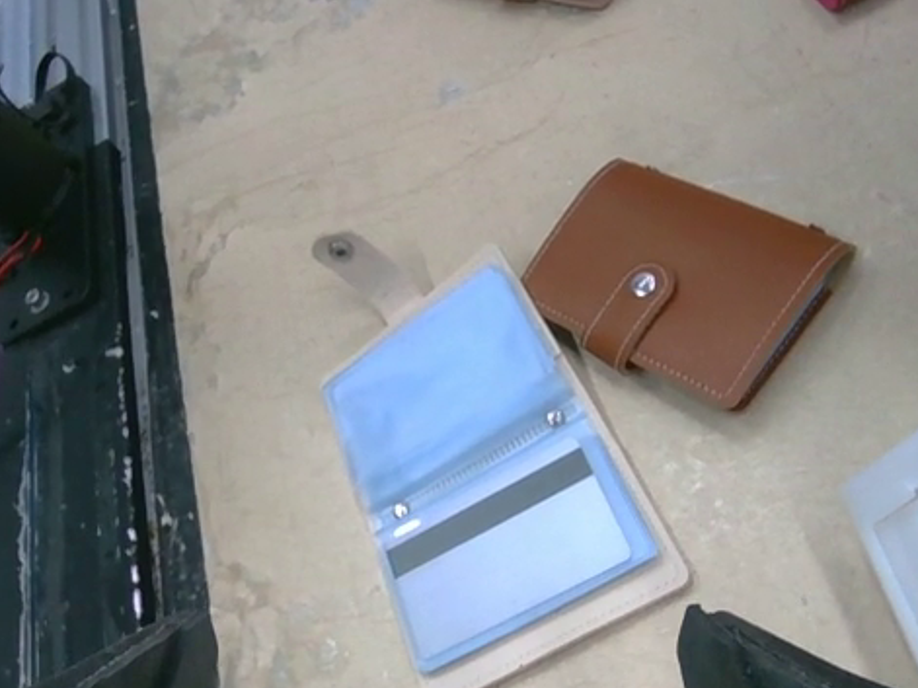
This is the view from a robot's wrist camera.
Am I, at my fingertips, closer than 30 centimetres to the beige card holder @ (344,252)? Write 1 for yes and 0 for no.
1

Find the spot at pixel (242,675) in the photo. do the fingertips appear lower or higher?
higher

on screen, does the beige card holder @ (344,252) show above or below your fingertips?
above

